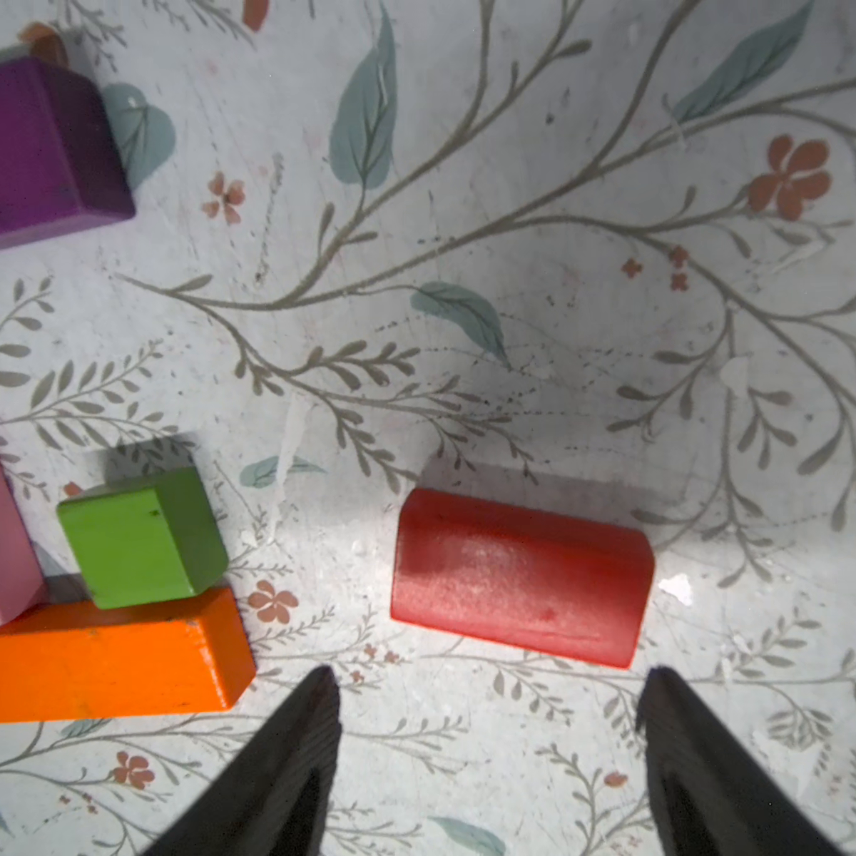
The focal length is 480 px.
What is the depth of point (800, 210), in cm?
10.1
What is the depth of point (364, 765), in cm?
15.1
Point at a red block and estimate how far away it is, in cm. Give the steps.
Location: (520, 577)
Endpoints: (395, 552), (647, 603)
Size in pixels = √((647 - 395)² + (603 - 552)²) = 257 px
True size ≈ 5.9 cm
Depth = focal length × true size / size in pixels = 480 × 5.9 / 257 = 11.0 cm
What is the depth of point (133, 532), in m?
0.122
